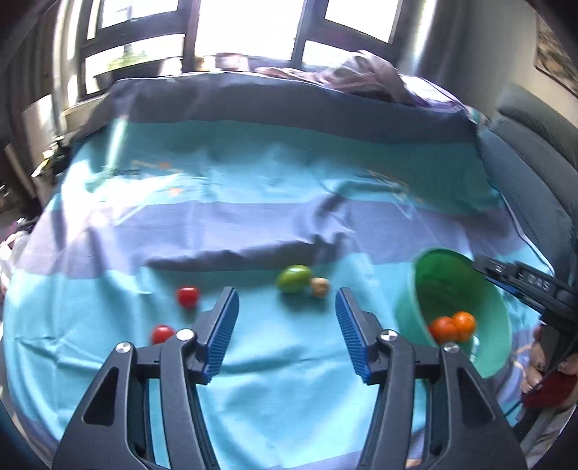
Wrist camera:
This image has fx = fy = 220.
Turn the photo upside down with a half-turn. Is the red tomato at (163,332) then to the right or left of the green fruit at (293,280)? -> Right
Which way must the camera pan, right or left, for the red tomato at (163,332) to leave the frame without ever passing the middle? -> Right
